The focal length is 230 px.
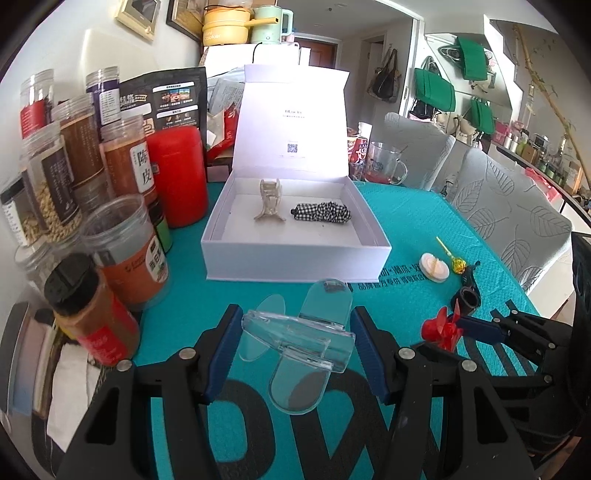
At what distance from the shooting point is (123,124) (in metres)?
0.17

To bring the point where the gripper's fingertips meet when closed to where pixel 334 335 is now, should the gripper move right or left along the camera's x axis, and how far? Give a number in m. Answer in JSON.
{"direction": "right", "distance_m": 0.020}

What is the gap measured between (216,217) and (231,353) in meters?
0.23

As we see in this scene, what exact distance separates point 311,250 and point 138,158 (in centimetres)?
23.0

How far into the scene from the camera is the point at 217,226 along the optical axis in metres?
0.29

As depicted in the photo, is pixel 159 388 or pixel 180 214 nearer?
pixel 159 388

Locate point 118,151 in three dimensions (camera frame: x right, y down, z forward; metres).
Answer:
(-0.197, -0.110, 0.179)

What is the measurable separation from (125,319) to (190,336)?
0.229ft

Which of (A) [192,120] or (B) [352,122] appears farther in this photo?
(B) [352,122]

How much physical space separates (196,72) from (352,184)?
37.7 cm

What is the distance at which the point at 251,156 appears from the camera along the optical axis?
1.277 feet

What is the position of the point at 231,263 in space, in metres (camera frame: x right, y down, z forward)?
(-0.070, 0.015, 0.247)

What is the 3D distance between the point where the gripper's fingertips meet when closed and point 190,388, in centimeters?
8.0

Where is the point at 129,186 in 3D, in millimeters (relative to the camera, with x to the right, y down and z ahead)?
(-195, -75, 209)

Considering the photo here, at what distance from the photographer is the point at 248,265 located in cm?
25.0

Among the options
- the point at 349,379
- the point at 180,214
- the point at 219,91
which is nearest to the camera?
the point at 349,379

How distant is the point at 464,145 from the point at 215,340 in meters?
2.53

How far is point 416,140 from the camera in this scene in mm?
783

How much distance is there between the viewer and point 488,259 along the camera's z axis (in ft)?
1.09

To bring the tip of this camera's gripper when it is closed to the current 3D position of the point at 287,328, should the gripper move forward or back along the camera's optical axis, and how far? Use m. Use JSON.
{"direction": "back", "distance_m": 0.021}

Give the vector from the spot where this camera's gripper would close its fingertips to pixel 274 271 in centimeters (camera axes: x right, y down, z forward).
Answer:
(-2.2, -1.0, 12.8)

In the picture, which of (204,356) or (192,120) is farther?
(192,120)

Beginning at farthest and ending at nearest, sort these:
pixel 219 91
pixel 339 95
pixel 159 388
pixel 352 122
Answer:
pixel 352 122, pixel 219 91, pixel 339 95, pixel 159 388

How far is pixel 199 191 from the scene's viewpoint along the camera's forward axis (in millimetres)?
326

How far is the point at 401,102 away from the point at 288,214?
1.93 m

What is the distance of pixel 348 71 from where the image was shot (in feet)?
8.23

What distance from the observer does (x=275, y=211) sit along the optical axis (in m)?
0.34
